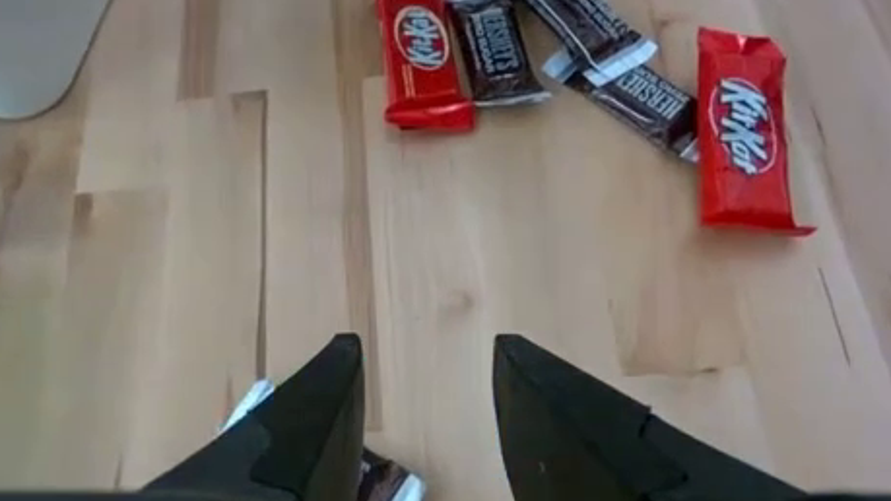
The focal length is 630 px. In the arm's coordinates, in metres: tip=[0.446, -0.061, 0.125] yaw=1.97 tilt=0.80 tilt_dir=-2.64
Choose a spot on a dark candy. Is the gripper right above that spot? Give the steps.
Dark candy: pixel (383, 492)
Spot straight below the gripper: (439, 455)
Error right in the image ≈ -0.020 m
Error up in the image ≈ -0.013 m
Image right, in the arm's axes = (cos(yaw), sin(yaw)) = (cos(1.97), sin(1.97)) = (-0.389, 0.921)
Image up, in the arm's axes = (-sin(yaw), cos(yaw)) = (-0.921, -0.389)
Move = error right × image right + error up × image up = -0.020 × (-0.389, 0.921) + (-0.013) × (-0.921, -0.389) = (0.020, -0.013) m
Goal = tip + move = (0.446, -0.061) + (0.020, -0.013) = (0.466, -0.074) m
Distance to move = √(0.020² + (-0.013)²) = 0.024 m
Lined up (within 0.02 m)? 0.024 ≥ 0.02, so no
